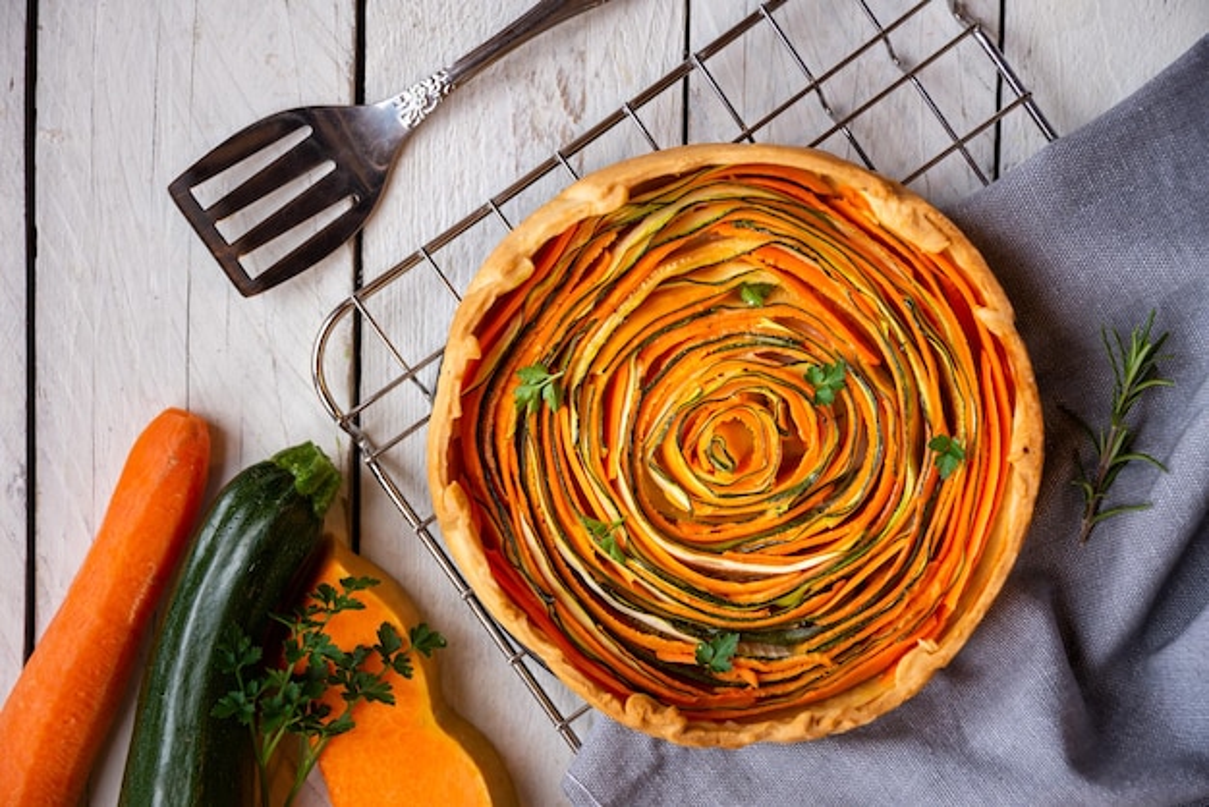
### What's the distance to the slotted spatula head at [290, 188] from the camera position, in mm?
866 mm.

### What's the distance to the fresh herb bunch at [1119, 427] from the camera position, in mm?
794 mm.

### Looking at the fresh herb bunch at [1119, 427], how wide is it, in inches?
About 1.5 in across.

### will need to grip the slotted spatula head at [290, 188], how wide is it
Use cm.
Looks like 6.2 cm.

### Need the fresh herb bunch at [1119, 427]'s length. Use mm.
close to 92 mm

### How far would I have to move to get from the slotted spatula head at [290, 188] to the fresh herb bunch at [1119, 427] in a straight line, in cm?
It's about 34.9 cm.

